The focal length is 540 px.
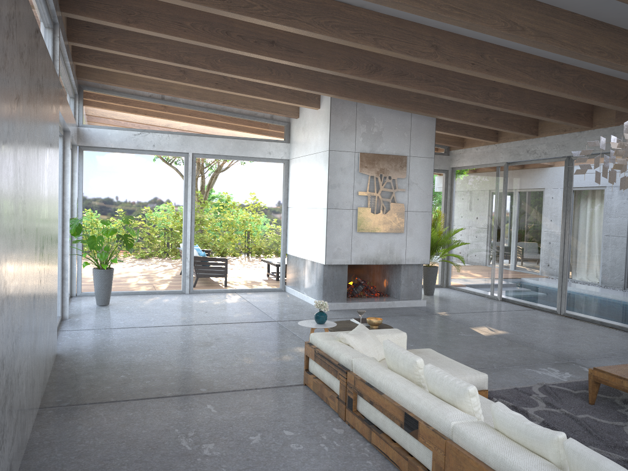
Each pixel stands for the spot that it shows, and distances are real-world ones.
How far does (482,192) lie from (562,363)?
5606mm

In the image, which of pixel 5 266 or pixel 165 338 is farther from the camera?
pixel 165 338

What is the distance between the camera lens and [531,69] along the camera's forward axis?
22.2ft

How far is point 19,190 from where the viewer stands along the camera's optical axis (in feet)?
10.8

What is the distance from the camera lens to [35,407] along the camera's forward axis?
4.24 m

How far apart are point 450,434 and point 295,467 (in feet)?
3.57

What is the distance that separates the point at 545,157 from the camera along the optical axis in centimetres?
966

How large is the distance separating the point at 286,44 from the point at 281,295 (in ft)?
17.0

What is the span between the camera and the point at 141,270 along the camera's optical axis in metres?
10.1

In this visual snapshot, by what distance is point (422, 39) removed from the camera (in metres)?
6.18

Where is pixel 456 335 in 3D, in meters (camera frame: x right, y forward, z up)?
(2.00, 7.62, -1.40)

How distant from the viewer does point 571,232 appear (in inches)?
365

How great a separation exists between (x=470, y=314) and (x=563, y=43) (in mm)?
5018

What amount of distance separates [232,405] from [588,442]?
2817mm

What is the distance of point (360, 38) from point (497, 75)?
1838 millimetres

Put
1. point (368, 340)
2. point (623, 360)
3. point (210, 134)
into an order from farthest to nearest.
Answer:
point (210, 134) → point (623, 360) → point (368, 340)

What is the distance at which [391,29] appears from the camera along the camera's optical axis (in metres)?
6.04

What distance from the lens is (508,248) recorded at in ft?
35.2

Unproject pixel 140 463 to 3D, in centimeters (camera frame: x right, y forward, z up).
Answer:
(-113, 356, -149)

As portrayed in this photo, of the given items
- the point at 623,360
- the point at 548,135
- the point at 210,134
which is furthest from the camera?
the point at 210,134

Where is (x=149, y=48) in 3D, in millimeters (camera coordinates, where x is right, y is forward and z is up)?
(-2223, 7369, 2530)

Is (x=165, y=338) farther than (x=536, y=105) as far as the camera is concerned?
No

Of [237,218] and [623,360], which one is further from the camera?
[237,218]
